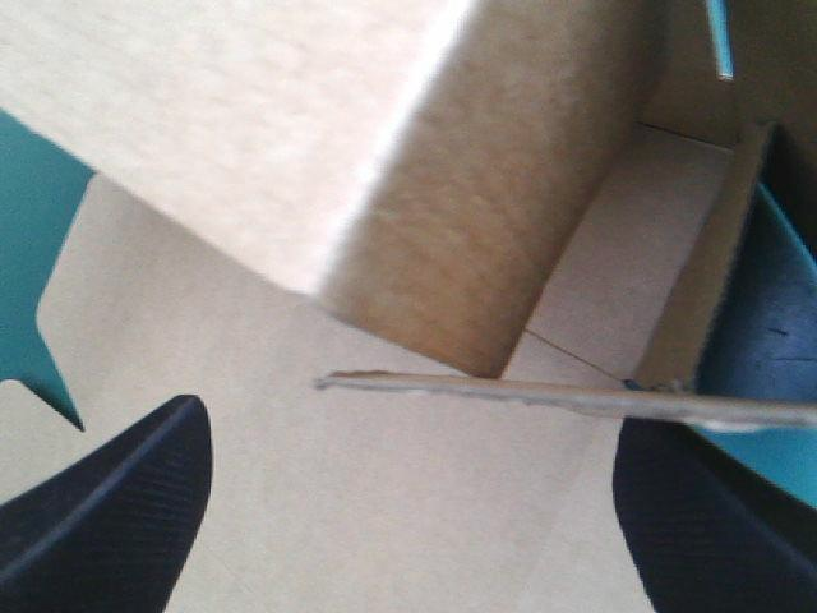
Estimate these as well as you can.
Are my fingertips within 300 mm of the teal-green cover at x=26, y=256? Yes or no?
No

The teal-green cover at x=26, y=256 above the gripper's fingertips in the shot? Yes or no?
Yes

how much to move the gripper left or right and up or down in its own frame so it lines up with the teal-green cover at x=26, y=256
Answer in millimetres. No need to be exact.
269 mm left / 71 mm down

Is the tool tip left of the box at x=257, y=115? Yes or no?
No

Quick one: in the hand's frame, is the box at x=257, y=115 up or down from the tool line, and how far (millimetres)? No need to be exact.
62 mm up

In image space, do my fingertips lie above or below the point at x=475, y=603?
Above

